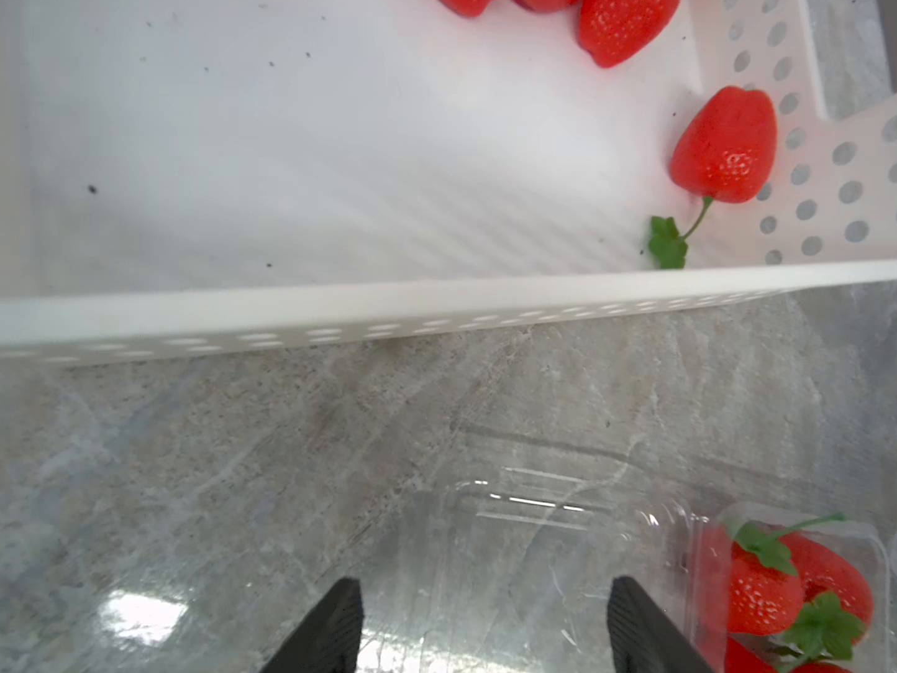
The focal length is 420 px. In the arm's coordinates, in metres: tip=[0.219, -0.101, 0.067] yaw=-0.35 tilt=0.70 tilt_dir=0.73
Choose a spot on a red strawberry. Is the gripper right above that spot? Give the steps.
Red strawberry: pixel (627, 12)
Spot straight below the gripper: (429, 532)
Error right in the picture ≈ 0.073 m
Error up in the picture ≈ 0.192 m
Picture right, in the arm's axes = (cos(yaw), sin(yaw)) = (cos(-0.35), sin(-0.35)) = (0.939, -0.343)
Picture up, in the arm's axes = (-sin(yaw), cos(yaw)) = (0.343, 0.939)
Move = error right × picture right + error up × picture up = 0.073 × (0.939, -0.343) + 0.192 × (0.343, 0.939) = (0.134, 0.155) m
Target = tip + move = (0.219, -0.101) + (0.134, 0.155) = (0.353, 0.054) m
Distance to move = √(0.134² + 0.155²) = 0.205 m
Lined up (within 0.02 m)? 0.205 ≥ 0.02, so no
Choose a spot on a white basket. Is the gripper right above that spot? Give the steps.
White basket: pixel (217, 164)
Spot straight below the gripper: (429, 532)
Error right in the picture ≈ -0.072 m
Error up in the picture ≈ 0.113 m
Picture right, in the arm's axes = (cos(yaw), sin(yaw)) = (cos(-0.35), sin(-0.35)) = (0.939, -0.343)
Picture up, in the arm's axes = (-sin(yaw), cos(yaw)) = (0.343, 0.939)
Move = error right × picture right + error up × picture up = -0.072 × (0.939, -0.343) + 0.113 × (0.343, 0.939) = (-0.029, 0.131) m
Target = tip + move = (0.219, -0.101) + (-0.029, 0.131) = (0.190, 0.030) m
Distance to move = √((-0.029)² + 0.131²) = 0.134 m
Lined up (within 0.02 m)? 0.134 ≥ 0.02, so no
